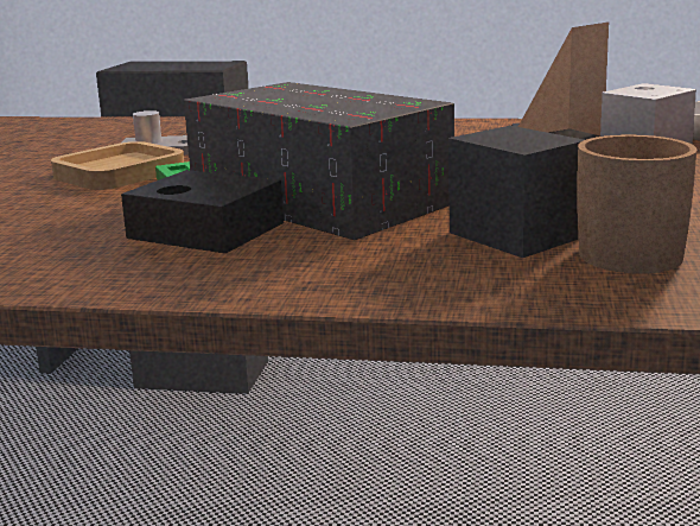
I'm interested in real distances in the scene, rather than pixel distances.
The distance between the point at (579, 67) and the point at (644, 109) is 10.4 centimetres.
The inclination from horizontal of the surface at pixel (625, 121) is 90°.
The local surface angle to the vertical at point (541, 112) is 0°.
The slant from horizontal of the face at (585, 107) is 90°.
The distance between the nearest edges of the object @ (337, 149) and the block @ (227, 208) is 0.4 centimetres.
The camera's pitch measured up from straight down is 70°.
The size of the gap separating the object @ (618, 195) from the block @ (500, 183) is 0.9 centimetres.
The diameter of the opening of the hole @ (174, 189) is 2.8 centimetres.
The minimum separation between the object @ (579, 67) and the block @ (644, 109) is 4.0 centimetres.
